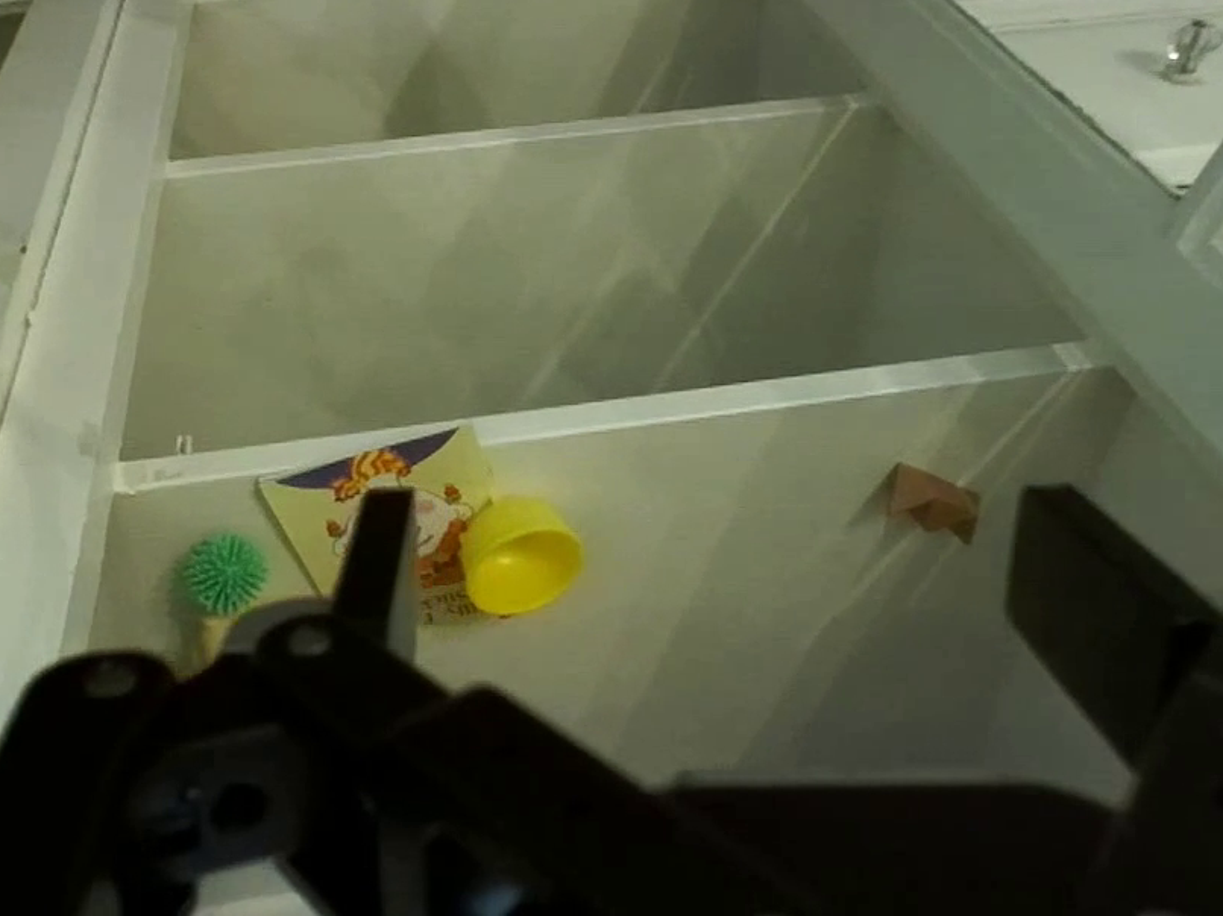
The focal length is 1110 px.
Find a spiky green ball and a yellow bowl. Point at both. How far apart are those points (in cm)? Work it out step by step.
Spiky green ball: at (225, 569), depth ≈ 52.0 cm
Yellow bowl: at (522, 554), depth ≈ 53.6 cm
Difference in the image plane ≈ 13.9 cm
Depth difference = 53.6 - 52.0 = 1.6 cm
Distance = sqrt(difference in the image plane^2 + depth difference^2) = sqrt(13.9^2 + 1.6^2) = 14.0 cm
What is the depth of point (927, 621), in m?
0.677
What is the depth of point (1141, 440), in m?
0.571
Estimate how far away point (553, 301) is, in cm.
83.4
